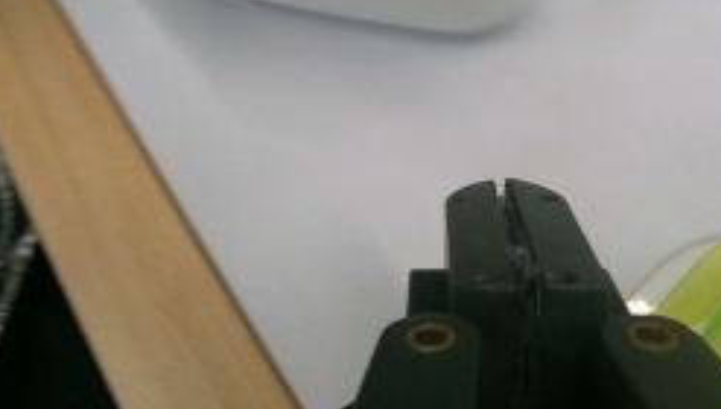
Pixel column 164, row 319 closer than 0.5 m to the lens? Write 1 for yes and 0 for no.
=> 1
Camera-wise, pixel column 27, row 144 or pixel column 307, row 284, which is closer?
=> Pixel column 27, row 144 and pixel column 307, row 284 differ in depth, and the closer of them is pixel column 307, row 284.
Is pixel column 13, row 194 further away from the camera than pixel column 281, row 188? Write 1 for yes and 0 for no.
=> 1
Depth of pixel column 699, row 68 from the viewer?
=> Pixel column 699, row 68 appears at a camera distance of 0.170 m.
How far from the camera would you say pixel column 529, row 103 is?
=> Pixel column 529, row 103 lies at roughly 0.180 m from the camera.
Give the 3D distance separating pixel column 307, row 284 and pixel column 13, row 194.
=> From pixel column 307, row 284 to pixel column 13, row 194 it is 0.202 m.
